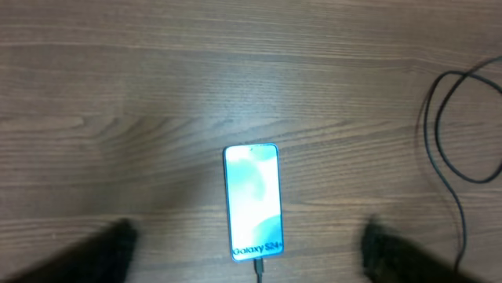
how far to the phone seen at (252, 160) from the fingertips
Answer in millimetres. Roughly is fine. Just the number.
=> 256
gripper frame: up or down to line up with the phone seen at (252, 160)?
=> down
